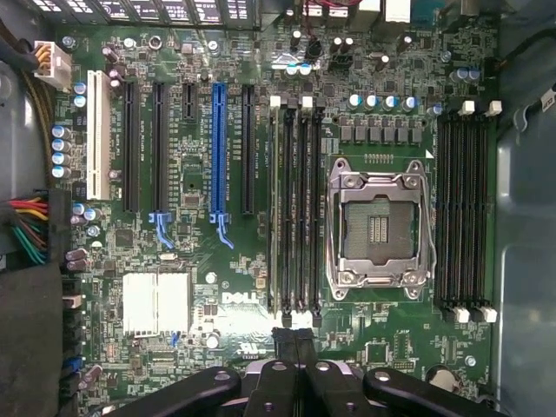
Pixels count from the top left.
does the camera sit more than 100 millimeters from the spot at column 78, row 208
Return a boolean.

True

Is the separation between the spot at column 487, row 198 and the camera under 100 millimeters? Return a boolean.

False

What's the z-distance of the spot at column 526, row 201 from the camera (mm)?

234 millimeters

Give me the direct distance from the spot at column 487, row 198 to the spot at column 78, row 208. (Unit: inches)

11.7 inches

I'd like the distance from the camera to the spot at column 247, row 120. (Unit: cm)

24.4 centimeters

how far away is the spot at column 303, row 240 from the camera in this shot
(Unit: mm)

249 millimeters

